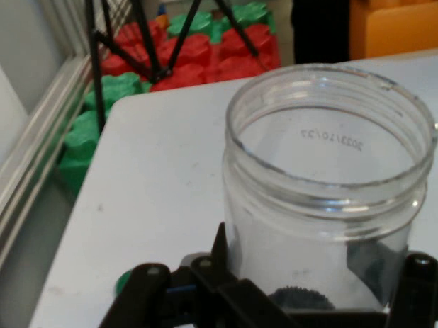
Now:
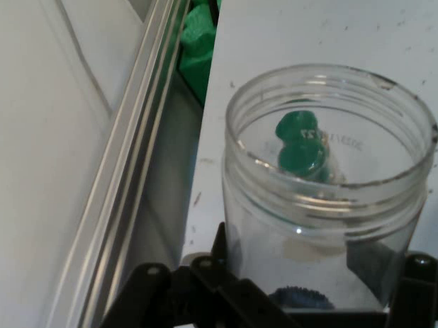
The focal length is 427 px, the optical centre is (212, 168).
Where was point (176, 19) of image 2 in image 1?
[64, 119]
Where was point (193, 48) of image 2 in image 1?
[76, 152]
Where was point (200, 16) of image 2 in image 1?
[88, 122]
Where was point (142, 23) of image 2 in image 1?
[26, 116]
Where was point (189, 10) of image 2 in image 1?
[79, 114]
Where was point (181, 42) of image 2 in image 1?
[64, 143]
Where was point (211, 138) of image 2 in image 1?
[64, 263]
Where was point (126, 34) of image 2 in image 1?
[6, 125]
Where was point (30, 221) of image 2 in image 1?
out of view
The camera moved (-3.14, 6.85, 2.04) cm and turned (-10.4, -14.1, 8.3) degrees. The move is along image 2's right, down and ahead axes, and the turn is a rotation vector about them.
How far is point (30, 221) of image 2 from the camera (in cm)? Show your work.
Match in image 1: out of view, so can't triangulate
Estimated depth ≈ 53.1 cm
